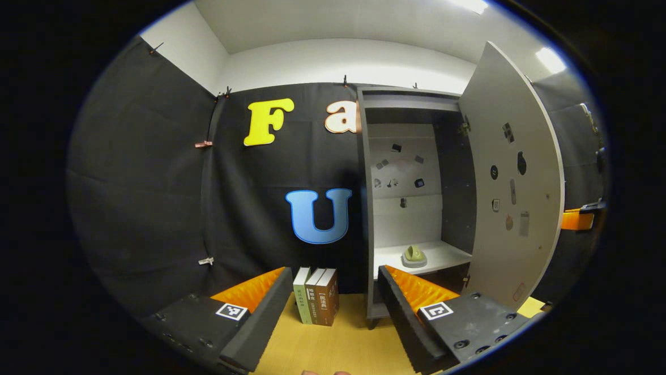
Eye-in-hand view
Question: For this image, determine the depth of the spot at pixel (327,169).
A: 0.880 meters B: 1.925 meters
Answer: A

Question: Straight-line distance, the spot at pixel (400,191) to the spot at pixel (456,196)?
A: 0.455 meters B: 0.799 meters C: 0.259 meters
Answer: C

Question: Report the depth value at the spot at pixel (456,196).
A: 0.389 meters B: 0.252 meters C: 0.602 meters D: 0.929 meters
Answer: C

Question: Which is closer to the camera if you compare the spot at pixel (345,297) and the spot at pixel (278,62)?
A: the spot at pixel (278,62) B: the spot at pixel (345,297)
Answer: B

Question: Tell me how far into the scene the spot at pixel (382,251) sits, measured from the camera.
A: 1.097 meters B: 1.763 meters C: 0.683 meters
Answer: C

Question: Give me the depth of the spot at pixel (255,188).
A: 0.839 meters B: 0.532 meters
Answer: A

